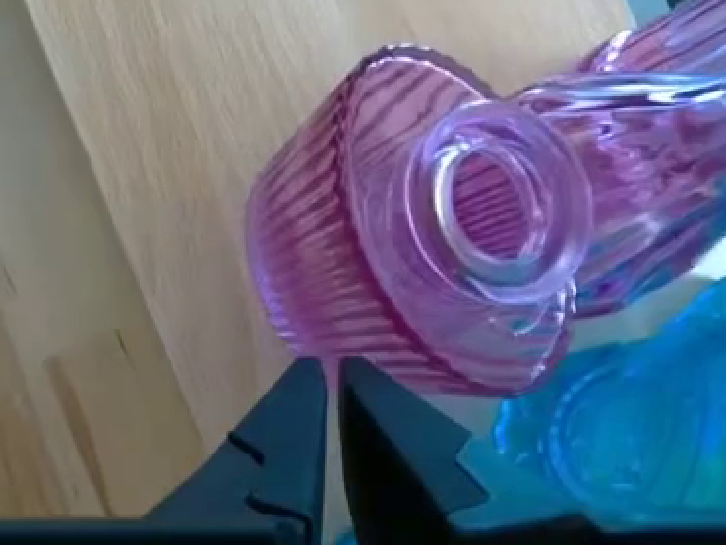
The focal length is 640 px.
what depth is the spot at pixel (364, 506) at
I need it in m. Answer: 0.090 m
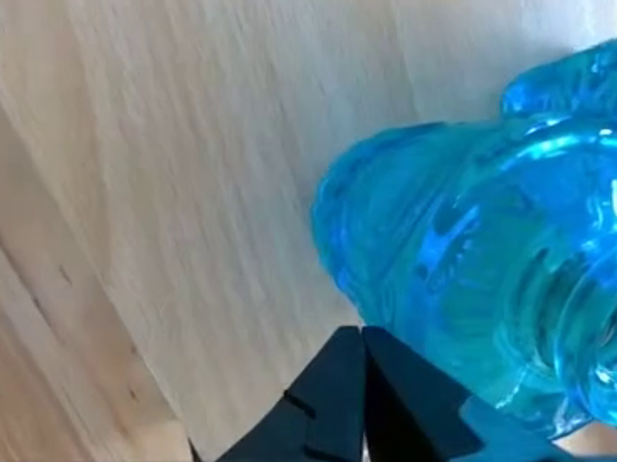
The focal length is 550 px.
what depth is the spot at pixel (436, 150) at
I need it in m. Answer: 0.127 m
